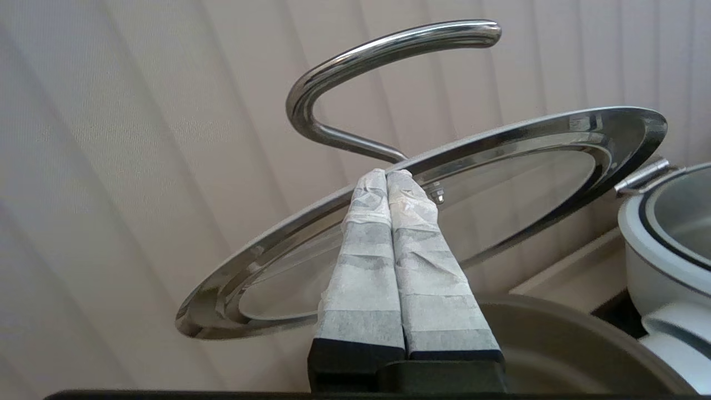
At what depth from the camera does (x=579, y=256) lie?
53.1cm

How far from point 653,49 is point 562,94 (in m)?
0.177

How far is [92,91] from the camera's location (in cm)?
28.0

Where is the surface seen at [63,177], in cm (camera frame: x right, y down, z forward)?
(-23.7, -2.2, 28.9)

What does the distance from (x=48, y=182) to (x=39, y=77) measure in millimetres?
81

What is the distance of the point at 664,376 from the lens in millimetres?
259

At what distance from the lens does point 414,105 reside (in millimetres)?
391

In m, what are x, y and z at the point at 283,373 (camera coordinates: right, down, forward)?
(-0.089, 0.207, 0.440)

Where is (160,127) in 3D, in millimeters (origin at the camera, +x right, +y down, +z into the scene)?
(-166, -65, 304)

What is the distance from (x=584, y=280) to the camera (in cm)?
50.1

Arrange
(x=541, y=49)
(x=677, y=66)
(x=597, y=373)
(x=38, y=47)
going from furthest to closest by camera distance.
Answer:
(x=677, y=66) > (x=541, y=49) > (x=597, y=373) > (x=38, y=47)

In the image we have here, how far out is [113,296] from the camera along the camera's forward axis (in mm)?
334

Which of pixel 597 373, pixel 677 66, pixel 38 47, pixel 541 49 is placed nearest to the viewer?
pixel 38 47

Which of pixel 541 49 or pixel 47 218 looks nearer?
pixel 47 218

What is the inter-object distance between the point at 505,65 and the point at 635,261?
0.857 feet

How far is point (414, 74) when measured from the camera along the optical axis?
37.8 centimetres

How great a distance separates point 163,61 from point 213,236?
0.162 m

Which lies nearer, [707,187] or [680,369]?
[680,369]

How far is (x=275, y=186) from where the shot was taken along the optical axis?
1.187 feet

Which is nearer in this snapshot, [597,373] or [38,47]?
[38,47]

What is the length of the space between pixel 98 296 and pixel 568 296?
0.551 meters

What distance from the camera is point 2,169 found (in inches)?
10.76

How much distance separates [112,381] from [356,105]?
1.243 ft
